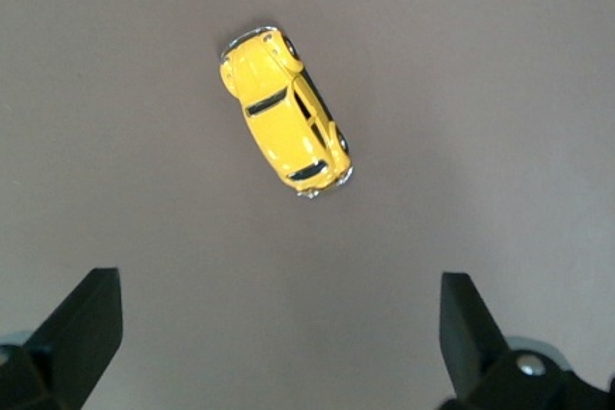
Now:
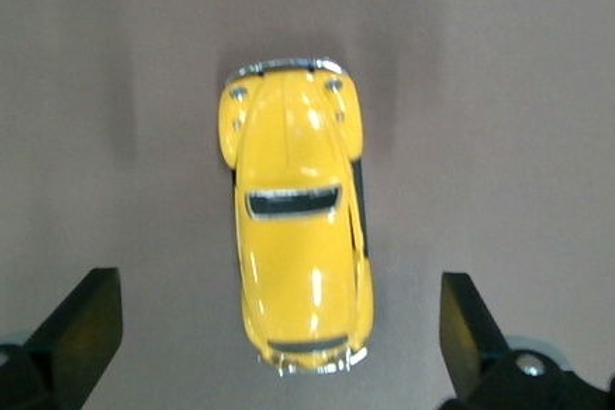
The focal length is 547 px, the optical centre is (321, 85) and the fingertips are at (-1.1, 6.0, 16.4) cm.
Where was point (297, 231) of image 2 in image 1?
[273, 115]
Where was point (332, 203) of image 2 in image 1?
[285, 96]
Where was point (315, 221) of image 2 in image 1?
[280, 107]
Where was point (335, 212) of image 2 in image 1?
[288, 99]
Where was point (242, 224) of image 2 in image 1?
[250, 122]
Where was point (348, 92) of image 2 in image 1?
[276, 37]
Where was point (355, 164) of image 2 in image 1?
[301, 73]
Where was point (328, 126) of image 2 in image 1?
[271, 59]
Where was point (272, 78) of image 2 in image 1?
[239, 46]
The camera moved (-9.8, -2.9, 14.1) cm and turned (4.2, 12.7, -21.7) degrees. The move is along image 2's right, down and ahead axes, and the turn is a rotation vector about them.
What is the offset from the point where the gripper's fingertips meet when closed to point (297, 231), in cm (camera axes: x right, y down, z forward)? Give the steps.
In image 1: (273, 115)
Lens distortion: small
Without the rotation = (273, 115) rotated by (-4.2, -12.7, 21.7) degrees = (133, 112)
Parallax in x = 133 - 297 = -164 px
Pixels from centre = 133 - 321 = -188 px
Depth = (focal length * move right - pixels from centre * move ahead) / parallax = (547 * (-9.8) - (-188) * 14.1) / (-164) = (-5360.6 - (-2650.8)) / (-164) = -2709.8 / (-164) = 16.5 cm
Right of the camera = (x - centre x) * depth / focal length = (297 - 321) * 16.5 / 547 = -0.7 cm
Down from the camera = (y - centre y) * depth / focal length = (231 - 85) * 16.5 / 547 = 4.4 cm
Offset = (right, down, depth) - fingertips = (-0.7, 4.4, 16.5) - (-1.1, 6.0, 16.4) = (0.4, -1.6, 0.1) cm
Between the fingers? maybe
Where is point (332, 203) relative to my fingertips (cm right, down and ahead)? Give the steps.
In image 1: (285, 96)
Lens distortion: small
Without the rotation = (285, 96) rotated by (-4.2, -12.7, 21.7) degrees = (153, 98)
Parallax in x = 153 - 332 = -179 px
Pixels from centre = 153 - 321 = -168 px
Depth = (focal length * move right - pixels from centre * move ahead) / parallax = (547 * (-9.8) - (-168) * 14.1) / (-179) = (-5360.6 - (-2368.8)) / (-179) = -2991.8 / (-179) = 16.7 cm
Right of the camera = (x - centre x) * depth / focal length = (332 - 321) * 16.7 / 547 = 0.3 cm
Down from the camera = (y - centre y) * depth / focal length = (203 - 85) * 16.7 / 547 = 3.6 cm
Offset = (right, down, depth) - fingertips = (0.3, 3.6, 16.7) - (-1.1, 6.0, 16.4) = (1.4, -2.4, 0.3) cm
Between the fingers? no
